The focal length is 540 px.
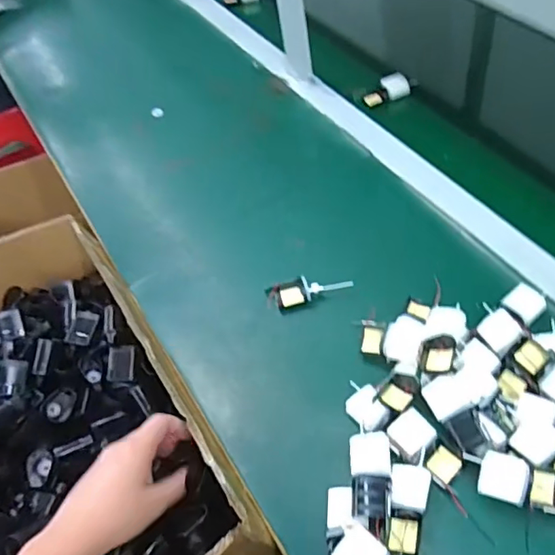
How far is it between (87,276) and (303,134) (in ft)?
1.27

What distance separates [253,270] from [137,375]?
0.623 ft

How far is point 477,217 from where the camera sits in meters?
0.69

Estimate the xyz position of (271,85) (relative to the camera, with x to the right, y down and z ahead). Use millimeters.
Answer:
(-7, -330, 958)

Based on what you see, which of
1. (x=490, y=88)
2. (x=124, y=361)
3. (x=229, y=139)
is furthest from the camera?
(x=490, y=88)

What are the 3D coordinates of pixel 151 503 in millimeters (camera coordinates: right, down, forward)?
(-114, 208, 504)

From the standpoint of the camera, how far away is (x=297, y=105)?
35.62 inches

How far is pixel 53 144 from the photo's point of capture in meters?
0.94

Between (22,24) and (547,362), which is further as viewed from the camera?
(22,24)

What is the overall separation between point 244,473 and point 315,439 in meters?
0.08

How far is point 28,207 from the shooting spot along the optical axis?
1.43 m

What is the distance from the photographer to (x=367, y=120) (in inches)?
33.28

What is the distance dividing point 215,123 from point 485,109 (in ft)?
2.11

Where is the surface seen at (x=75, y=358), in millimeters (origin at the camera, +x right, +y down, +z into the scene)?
(-241, 99, 684)

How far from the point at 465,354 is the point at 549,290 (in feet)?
0.51

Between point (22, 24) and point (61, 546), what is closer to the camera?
point (61, 546)

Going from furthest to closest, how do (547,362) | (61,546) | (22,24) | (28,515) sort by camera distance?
(22,24) → (28,515) → (547,362) → (61,546)

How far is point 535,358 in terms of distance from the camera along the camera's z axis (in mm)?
524

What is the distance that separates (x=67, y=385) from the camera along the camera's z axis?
66.3 cm

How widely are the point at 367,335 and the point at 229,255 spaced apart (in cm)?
23.2

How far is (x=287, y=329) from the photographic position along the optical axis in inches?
25.25

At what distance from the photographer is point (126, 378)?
666 mm

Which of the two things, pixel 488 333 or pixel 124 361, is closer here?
pixel 488 333
